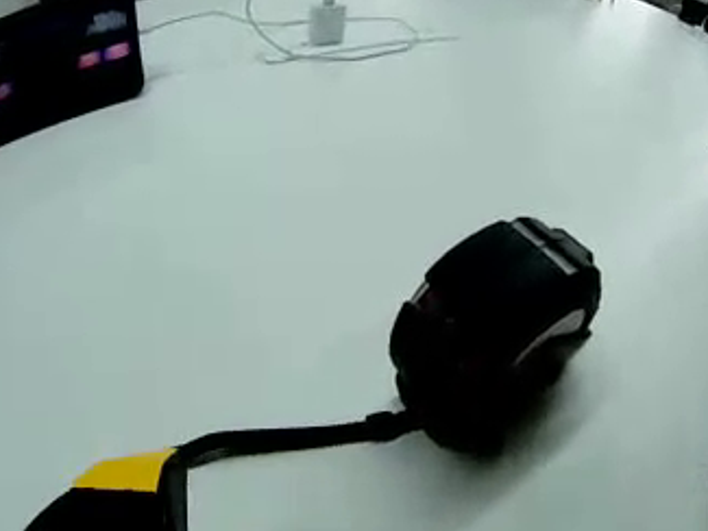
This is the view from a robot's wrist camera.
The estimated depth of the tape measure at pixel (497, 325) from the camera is 0.14 m.
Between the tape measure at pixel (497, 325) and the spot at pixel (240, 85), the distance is 0.42 m.
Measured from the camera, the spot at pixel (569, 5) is 1.00 m away.
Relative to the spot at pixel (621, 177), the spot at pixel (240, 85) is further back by 0.10 m.
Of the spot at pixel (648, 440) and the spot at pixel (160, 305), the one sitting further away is the spot at pixel (160, 305).
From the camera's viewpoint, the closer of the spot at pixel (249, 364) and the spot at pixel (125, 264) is the spot at pixel (249, 364).
